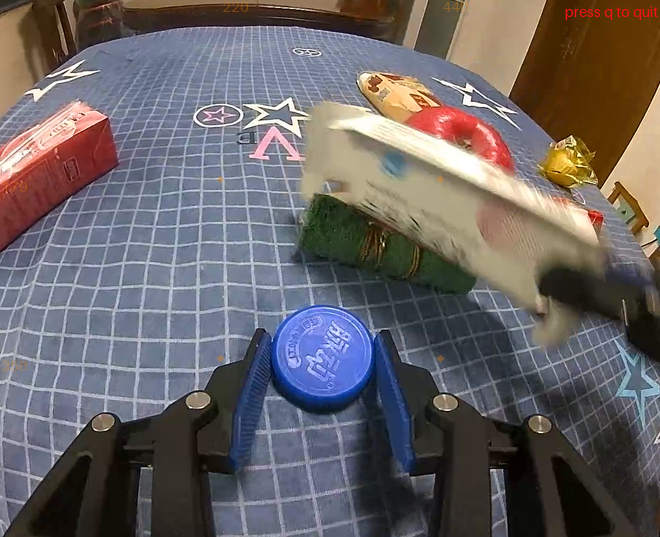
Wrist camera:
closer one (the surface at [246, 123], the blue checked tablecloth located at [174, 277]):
The blue checked tablecloth located at [174, 277].
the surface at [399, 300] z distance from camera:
0.152 m.
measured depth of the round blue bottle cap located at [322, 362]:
0.112 m.
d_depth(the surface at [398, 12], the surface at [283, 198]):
1.483 m.
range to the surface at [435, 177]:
0.103 m.
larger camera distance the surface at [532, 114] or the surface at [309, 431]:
The surface at [532, 114].
